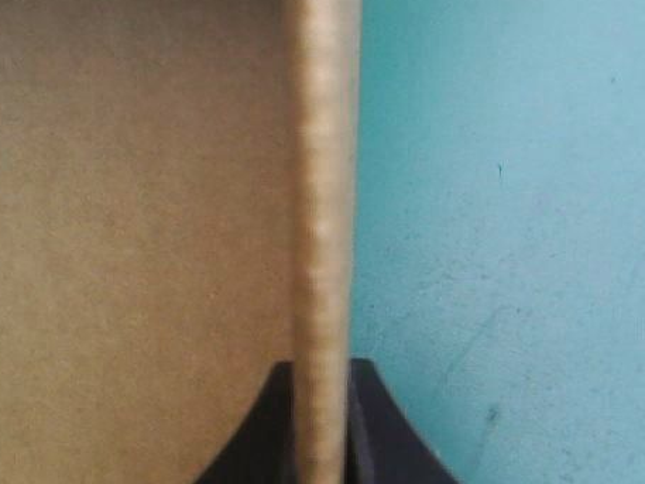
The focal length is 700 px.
Question: Where in the image do you see the box, and how far from the camera (in mm)? Write 'not visible' for anything that's not in the picture.
Answer: (78, 232), 173 millimetres

Question: Checking: how far is the spot at (390, 182) from my camera right now?
Answer: 435 millimetres

